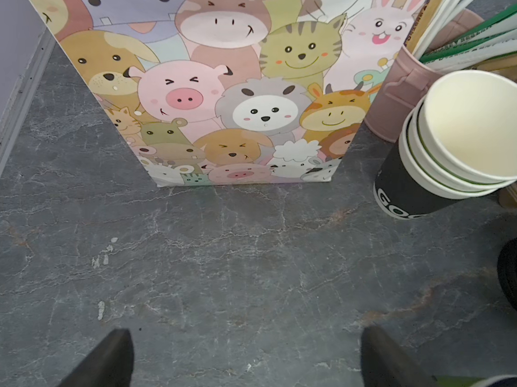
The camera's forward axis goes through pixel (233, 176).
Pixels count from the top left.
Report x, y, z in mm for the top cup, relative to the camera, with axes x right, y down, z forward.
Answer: (200, -39, 248)
